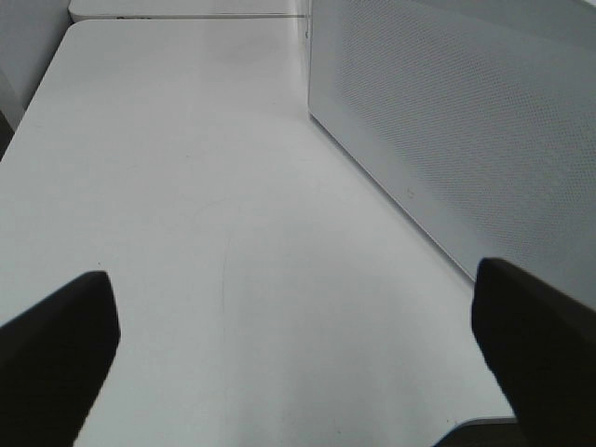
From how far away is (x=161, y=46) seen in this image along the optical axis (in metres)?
0.646

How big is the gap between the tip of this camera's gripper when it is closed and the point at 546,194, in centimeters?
23.9

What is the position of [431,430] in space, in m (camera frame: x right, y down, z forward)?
(0.095, 0.159, 0.324)

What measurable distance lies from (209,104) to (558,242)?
407mm

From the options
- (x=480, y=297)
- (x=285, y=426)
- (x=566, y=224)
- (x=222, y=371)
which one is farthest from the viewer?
(x=222, y=371)

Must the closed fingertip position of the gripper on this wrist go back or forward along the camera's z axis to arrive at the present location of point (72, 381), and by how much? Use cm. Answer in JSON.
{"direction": "back", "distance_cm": 2.2}

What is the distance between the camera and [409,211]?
0.446 m

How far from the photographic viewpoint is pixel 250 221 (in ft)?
1.458

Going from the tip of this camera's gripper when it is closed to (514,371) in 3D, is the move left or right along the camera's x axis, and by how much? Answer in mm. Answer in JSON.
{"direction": "right", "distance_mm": 50}

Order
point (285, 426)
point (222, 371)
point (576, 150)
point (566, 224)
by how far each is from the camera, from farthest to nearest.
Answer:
point (222, 371)
point (285, 426)
point (566, 224)
point (576, 150)

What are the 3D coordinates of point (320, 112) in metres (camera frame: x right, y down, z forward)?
(0.028, -0.103, 0.520)

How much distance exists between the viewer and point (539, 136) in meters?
0.283

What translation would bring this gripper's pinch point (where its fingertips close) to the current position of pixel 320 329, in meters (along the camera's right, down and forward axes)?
(0.020, 0.070, 0.252)

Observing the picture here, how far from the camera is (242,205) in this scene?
457 millimetres

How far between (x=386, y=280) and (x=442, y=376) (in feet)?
0.288

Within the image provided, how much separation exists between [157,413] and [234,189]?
0.717ft

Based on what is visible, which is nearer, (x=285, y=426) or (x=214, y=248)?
(x=285, y=426)

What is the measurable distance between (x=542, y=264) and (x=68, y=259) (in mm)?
386

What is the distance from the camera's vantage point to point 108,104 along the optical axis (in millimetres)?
562

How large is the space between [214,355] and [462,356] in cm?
19.2

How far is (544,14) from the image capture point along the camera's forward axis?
0.251 meters

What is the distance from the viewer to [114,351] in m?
0.120

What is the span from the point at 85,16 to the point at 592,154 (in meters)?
0.702

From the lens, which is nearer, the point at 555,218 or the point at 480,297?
the point at 480,297

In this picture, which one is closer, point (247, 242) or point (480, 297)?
point (480, 297)

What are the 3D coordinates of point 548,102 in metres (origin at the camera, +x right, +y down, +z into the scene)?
(0.147, -0.058, 0.269)

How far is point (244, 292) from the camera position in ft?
1.292
